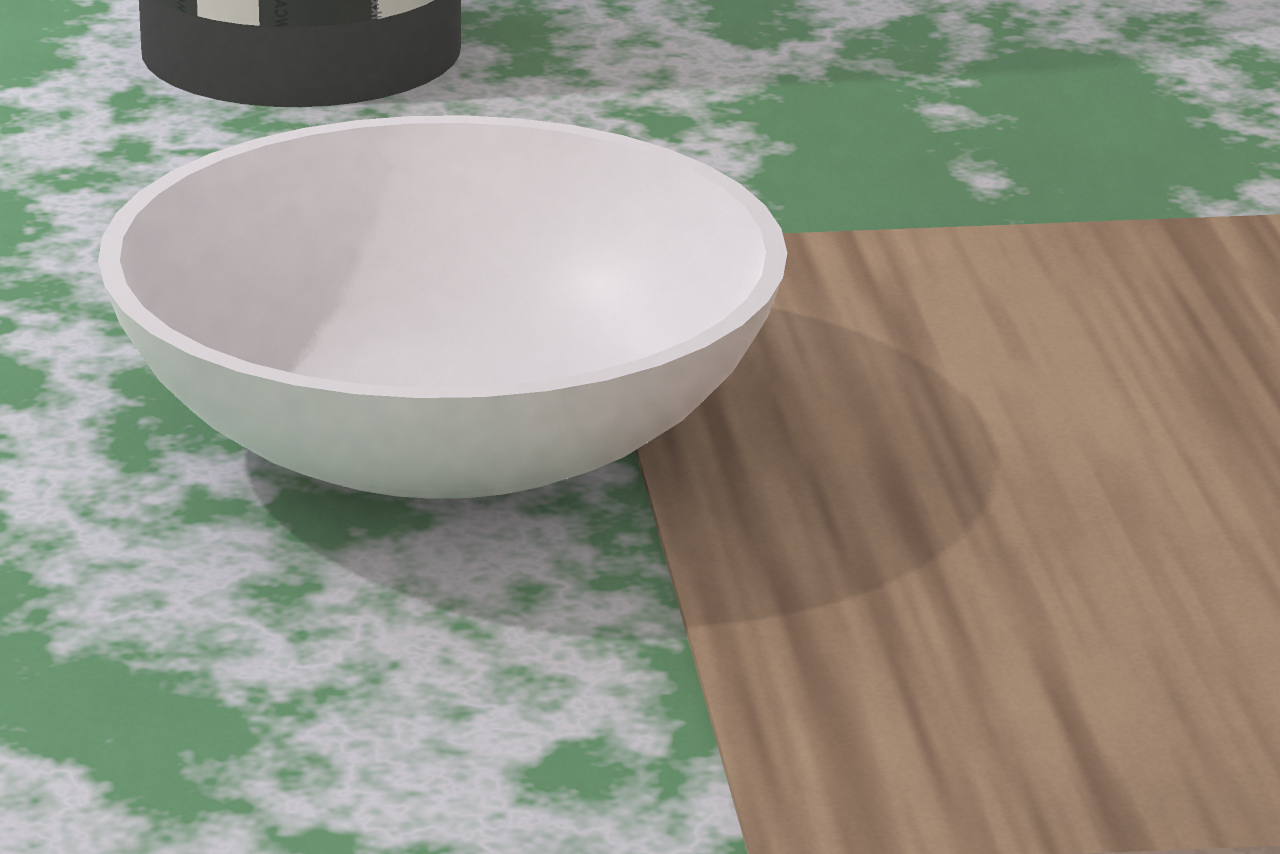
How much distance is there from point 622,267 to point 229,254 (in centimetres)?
5.8

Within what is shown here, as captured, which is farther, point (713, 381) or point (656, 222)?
point (656, 222)

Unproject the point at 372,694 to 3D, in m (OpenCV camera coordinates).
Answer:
(-0.034, 0.034, 0.459)

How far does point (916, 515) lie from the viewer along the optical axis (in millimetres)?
501

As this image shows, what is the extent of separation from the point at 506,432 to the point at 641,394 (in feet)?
0.063

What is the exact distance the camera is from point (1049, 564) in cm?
48.9

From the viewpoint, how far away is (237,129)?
62.5 cm

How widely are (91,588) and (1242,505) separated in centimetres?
15.9

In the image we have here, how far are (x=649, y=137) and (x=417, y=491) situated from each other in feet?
0.500

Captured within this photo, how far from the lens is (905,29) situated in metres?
0.674

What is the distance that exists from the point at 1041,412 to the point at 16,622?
154mm

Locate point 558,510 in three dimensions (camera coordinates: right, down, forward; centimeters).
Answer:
(-1.1, 1.2, 50.4)

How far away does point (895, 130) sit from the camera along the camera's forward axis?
24.79 inches

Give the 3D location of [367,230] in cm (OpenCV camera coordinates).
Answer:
(-4.1, -3.0, 54.8)

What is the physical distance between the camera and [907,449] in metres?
0.519

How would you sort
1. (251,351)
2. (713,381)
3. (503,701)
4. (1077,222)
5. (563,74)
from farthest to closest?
(563,74) → (1077,222) → (251,351) → (713,381) → (503,701)

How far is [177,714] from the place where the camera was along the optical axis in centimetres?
45.4

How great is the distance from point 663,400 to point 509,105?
0.165 meters

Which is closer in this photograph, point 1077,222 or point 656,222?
point 656,222

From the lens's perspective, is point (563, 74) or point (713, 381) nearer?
point (713, 381)

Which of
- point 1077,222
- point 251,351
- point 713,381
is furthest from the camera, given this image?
point 1077,222

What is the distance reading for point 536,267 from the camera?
0.547 metres

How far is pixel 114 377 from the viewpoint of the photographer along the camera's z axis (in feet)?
1.767
